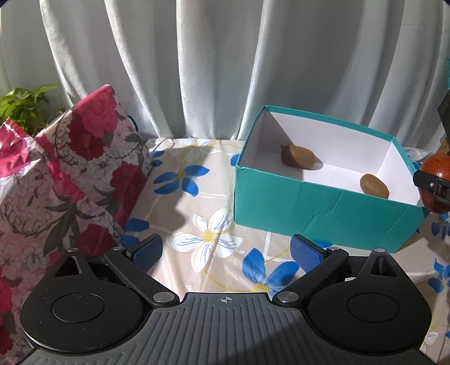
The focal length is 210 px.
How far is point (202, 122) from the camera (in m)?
0.452
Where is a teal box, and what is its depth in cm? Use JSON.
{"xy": [321, 203], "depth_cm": 23.3}
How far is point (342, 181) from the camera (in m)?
0.379
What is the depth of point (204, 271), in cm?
25.8
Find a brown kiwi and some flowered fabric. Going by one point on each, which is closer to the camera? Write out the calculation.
Brown kiwi: pixel (296, 156), depth ≈ 38.9 cm
Flowered fabric: pixel (72, 184), depth ≈ 21.3 cm
Comparison: 21.3 < 38.9
Answer: flowered fabric
